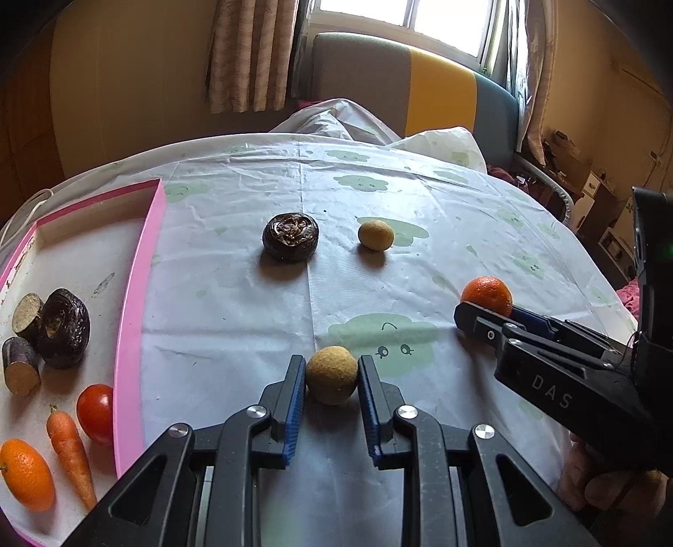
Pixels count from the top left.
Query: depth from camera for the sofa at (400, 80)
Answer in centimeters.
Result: The sofa at (400, 80) sits 74.9 centimeters from the camera.
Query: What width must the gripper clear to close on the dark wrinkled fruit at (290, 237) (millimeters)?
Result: The real width of the dark wrinkled fruit at (290, 237) is roughly 40 millimeters.
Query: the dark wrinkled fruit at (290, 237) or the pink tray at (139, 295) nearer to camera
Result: Of the dark wrinkled fruit at (290, 237) and the pink tray at (139, 295), the one in front from the camera's view is the pink tray.
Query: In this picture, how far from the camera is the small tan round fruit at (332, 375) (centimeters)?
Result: Relative to the camera, the small tan round fruit at (332, 375) sits at a depth of 10.8 centimeters.
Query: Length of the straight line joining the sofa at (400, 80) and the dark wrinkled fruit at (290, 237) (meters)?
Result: The sofa at (400, 80) and the dark wrinkled fruit at (290, 237) sit about 1.047 meters from each other.
